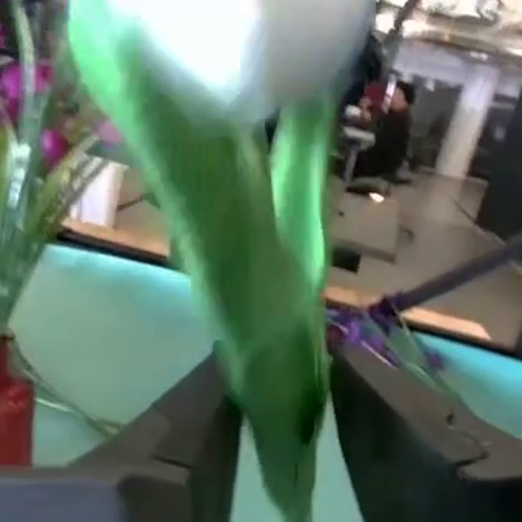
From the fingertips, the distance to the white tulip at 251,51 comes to 7 centimeters.
